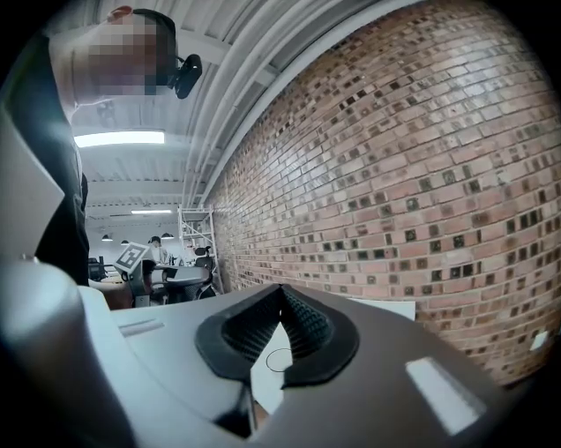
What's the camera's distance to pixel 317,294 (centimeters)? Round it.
9 cm
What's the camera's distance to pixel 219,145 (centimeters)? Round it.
208 cm
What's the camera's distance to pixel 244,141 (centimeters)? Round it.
138 cm
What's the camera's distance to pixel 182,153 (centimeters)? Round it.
201 cm
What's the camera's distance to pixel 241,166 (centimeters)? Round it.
144 cm
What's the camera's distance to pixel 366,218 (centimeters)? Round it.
54 cm
